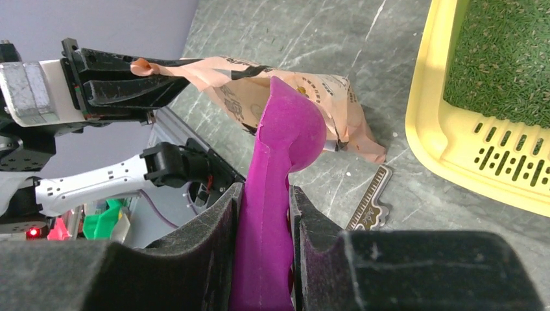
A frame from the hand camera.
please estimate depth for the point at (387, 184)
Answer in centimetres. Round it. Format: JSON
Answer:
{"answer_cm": 42}
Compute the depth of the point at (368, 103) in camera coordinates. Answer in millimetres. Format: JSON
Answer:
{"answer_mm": 441}
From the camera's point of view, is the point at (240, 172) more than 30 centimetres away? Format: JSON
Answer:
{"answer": true}
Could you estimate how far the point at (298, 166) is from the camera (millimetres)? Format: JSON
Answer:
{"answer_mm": 174}
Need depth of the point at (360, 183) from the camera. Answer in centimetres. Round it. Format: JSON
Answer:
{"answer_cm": 44}
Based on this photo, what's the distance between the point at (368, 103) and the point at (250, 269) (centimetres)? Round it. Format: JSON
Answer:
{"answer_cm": 39}
